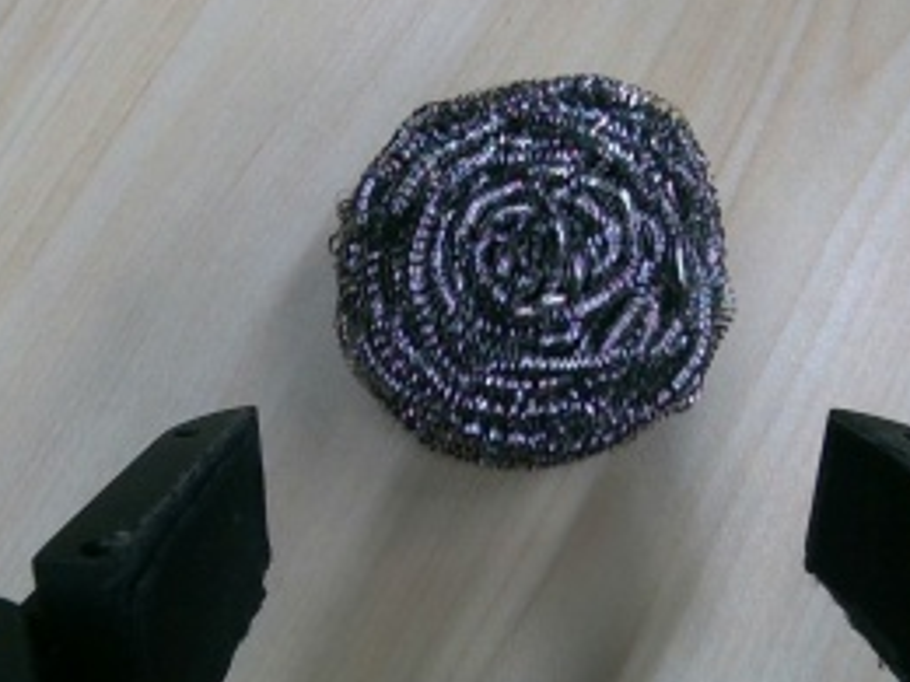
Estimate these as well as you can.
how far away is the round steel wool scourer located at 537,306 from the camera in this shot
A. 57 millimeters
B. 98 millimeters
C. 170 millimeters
B. 98 millimeters
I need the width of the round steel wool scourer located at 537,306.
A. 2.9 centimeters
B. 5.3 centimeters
B. 5.3 centimeters
